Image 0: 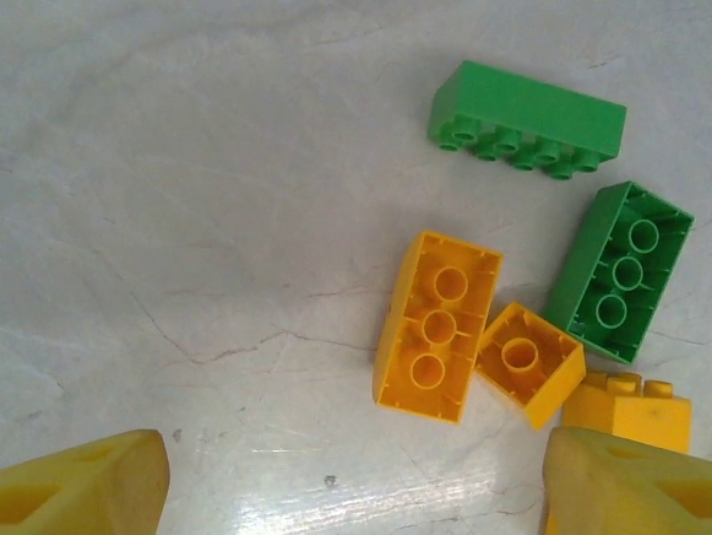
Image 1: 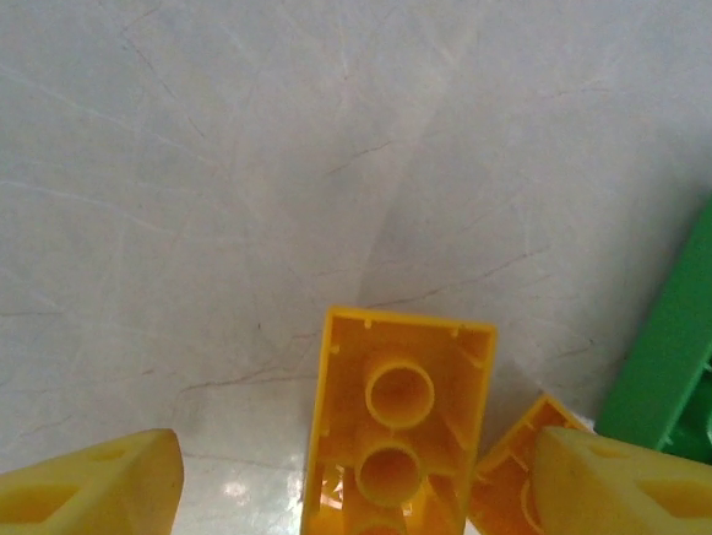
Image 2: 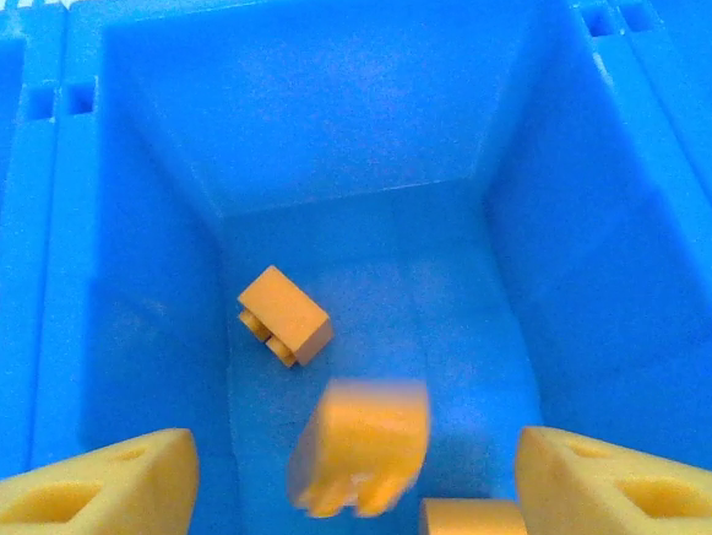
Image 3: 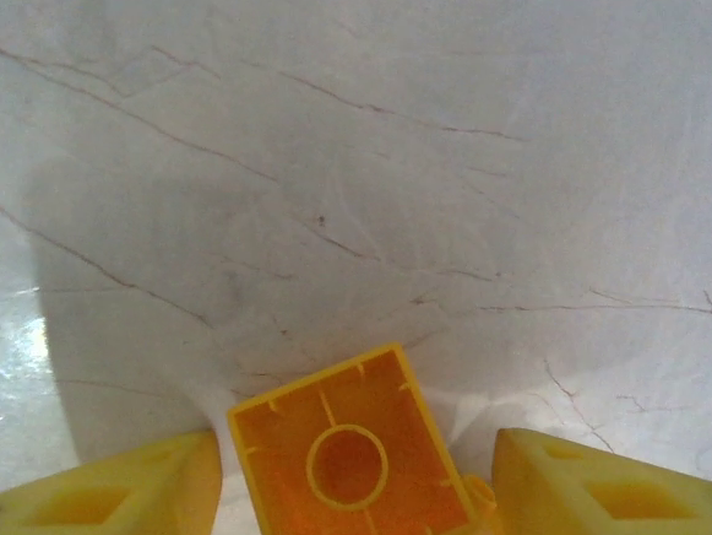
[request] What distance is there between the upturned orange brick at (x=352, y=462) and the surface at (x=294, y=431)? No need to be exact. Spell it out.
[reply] One centimetre
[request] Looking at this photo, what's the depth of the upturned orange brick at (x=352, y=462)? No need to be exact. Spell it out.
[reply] Eight centimetres
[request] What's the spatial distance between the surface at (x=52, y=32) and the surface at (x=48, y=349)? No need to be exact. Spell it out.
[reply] Five centimetres
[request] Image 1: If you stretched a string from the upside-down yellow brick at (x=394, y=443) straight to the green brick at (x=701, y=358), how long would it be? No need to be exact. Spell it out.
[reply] Six centimetres
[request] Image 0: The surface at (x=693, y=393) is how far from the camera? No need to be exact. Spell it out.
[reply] Twenty-one centimetres
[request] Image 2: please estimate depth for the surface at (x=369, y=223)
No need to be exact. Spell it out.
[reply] Twenty-three centimetres
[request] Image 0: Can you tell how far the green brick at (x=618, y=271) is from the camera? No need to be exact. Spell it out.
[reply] Nineteen centimetres
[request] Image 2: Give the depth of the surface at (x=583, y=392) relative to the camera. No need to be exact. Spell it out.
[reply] Sixteen centimetres
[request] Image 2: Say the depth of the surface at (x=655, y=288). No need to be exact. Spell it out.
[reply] Twelve centimetres
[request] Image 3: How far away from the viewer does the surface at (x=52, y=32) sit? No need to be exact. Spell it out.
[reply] Six centimetres
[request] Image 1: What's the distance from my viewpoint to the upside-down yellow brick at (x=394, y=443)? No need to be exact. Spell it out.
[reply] Nine centimetres
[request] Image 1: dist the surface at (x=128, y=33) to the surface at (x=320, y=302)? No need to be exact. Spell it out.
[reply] Seven centimetres
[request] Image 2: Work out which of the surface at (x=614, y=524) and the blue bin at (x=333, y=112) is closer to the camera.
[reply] The surface at (x=614, y=524)
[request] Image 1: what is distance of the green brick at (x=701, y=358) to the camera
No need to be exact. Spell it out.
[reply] Nine centimetres
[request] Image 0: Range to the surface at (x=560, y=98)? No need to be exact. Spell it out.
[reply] Seventeen centimetres
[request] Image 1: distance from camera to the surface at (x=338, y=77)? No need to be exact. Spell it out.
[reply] Ten centimetres
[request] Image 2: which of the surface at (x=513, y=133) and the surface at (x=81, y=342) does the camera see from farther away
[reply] The surface at (x=513, y=133)
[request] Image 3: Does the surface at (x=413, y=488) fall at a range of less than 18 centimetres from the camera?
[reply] Yep
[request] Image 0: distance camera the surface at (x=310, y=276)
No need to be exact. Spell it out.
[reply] Nineteen centimetres
